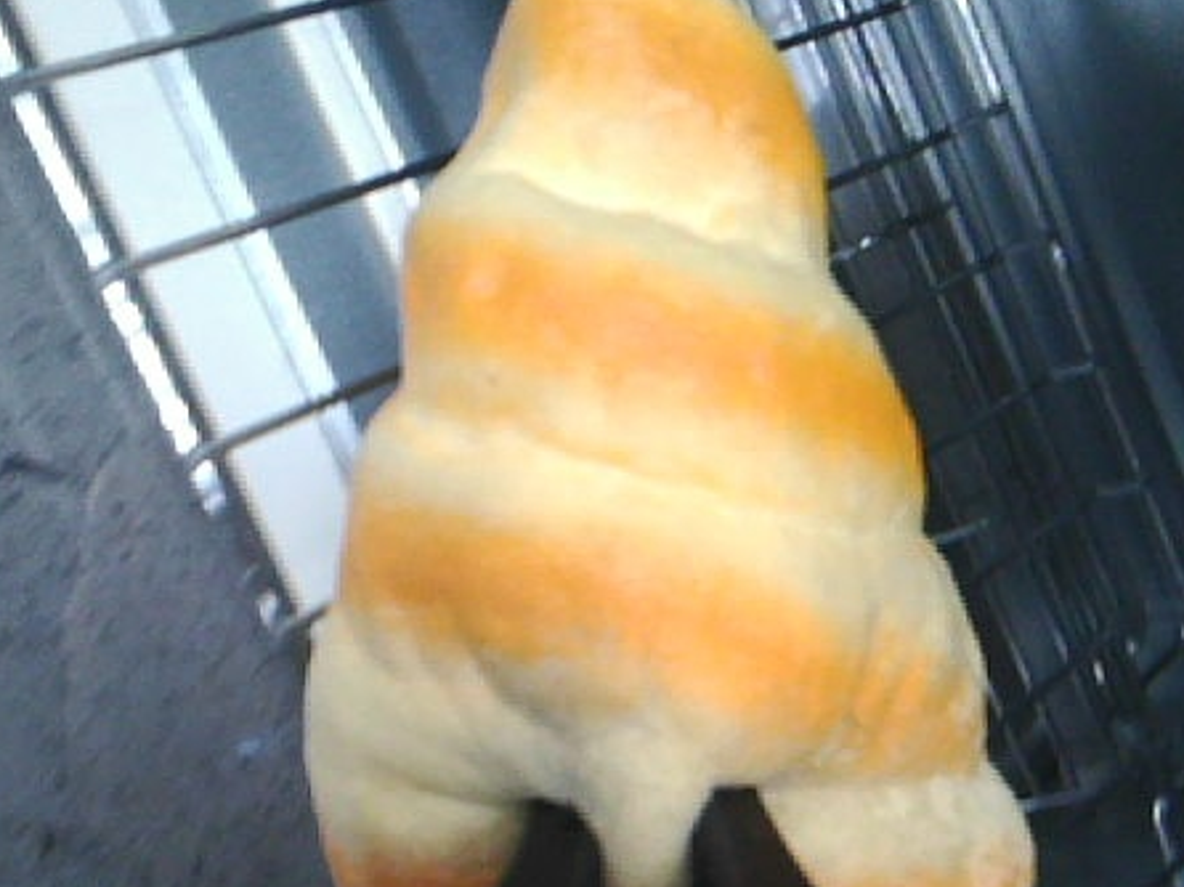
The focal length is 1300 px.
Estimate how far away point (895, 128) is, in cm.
32.2
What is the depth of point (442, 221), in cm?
12.2
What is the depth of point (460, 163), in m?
0.130
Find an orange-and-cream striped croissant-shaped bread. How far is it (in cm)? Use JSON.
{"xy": [641, 582], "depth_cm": 10.9}
